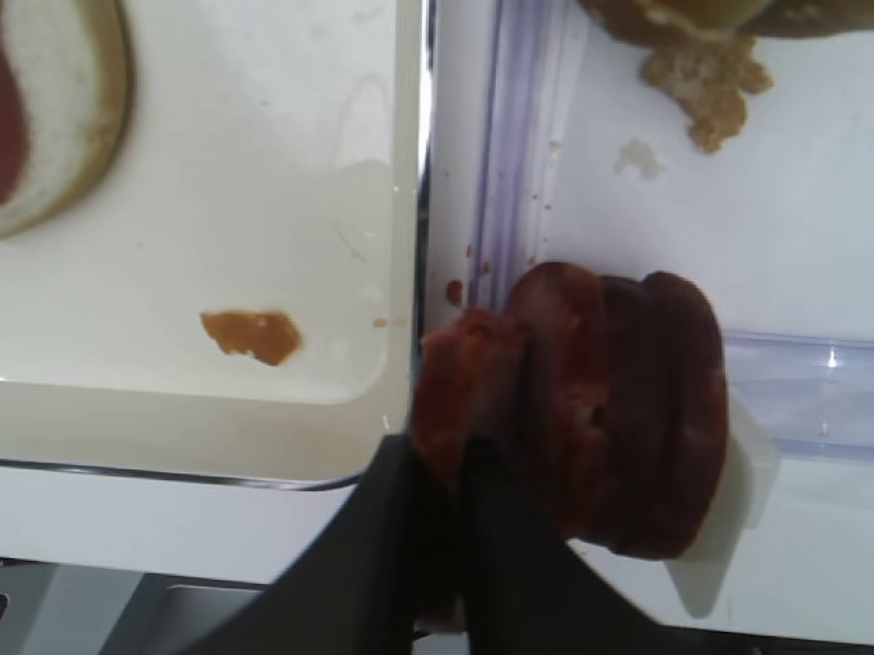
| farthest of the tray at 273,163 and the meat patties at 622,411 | the tray |
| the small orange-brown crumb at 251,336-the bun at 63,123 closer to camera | the bun |
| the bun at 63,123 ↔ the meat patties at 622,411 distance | 13 centimeters |
